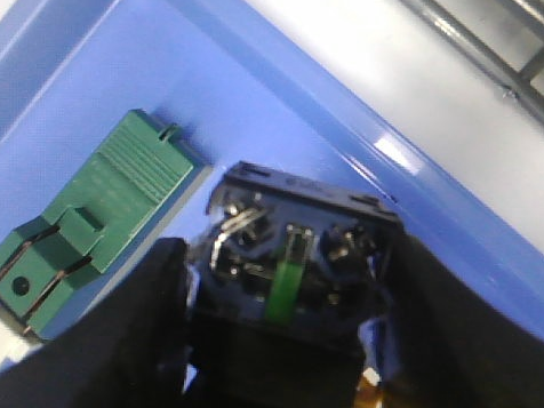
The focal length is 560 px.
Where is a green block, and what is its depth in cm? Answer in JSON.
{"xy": [140, 170], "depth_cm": 26.4}
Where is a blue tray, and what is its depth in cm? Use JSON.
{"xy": [121, 25], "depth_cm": 30.1}
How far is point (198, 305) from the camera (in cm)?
10.8
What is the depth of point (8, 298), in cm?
25.6
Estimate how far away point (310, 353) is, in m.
0.10
